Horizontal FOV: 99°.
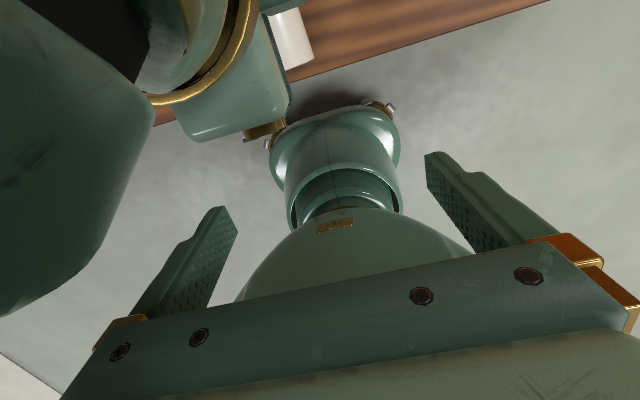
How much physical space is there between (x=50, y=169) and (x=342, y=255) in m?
0.349

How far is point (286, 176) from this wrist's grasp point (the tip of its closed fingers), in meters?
0.664

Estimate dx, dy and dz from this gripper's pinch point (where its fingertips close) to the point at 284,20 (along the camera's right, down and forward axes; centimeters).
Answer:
(-3.7, -17.2, 11.3)

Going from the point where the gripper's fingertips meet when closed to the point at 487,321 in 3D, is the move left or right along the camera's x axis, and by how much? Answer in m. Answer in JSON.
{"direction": "right", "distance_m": 0.027}

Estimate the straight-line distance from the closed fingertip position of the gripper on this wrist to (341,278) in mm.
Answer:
194

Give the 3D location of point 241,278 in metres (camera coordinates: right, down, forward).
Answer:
(-0.450, 0.450, 1.571)

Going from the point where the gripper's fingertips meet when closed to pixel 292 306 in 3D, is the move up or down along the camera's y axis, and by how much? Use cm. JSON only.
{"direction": "down", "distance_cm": 2.7}

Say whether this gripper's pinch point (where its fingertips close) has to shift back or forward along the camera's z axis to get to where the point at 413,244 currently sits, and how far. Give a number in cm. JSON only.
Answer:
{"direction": "forward", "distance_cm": 21.2}

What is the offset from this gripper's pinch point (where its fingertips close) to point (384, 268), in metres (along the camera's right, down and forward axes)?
(0.074, 0.083, 0.172)

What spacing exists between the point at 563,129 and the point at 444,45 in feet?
2.133

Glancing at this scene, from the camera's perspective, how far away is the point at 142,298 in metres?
0.101

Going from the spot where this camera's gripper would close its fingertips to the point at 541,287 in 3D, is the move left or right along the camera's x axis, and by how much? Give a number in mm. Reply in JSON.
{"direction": "right", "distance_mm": 39}

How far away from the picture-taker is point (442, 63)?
3.363 ft

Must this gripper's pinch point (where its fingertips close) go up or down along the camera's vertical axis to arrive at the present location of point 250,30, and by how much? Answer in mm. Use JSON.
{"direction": "up", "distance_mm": 47}

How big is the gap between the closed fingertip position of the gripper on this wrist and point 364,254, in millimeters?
219

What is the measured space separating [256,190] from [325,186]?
71.7 centimetres

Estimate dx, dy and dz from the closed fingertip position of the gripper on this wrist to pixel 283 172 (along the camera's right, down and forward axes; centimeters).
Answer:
(-13.0, -9.4, 80.7)

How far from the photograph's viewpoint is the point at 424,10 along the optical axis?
0.314 metres

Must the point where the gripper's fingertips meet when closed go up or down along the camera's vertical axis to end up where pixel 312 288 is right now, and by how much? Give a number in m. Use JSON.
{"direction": "down", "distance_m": 0.024}

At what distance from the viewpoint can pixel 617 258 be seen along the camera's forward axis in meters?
1.515
